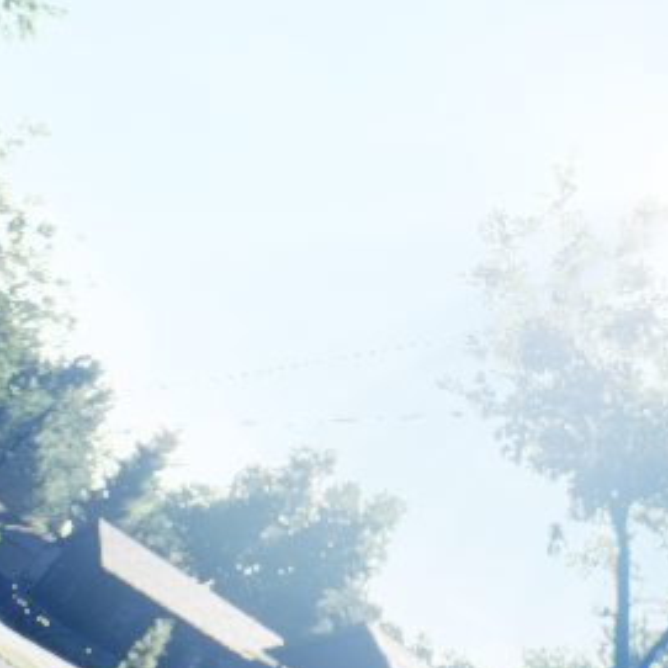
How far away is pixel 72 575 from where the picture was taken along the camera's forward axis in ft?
168

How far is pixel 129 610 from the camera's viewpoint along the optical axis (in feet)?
191

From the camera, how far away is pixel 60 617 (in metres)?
47.6

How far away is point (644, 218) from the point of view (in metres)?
16.7

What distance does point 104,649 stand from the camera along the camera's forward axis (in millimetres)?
47393

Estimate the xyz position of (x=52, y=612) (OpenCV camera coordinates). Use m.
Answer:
(-14.89, 15.67, 49.18)

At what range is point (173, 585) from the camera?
51529 mm

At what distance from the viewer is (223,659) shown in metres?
46.7

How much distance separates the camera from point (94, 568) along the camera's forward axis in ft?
162

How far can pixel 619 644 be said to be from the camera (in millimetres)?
19500
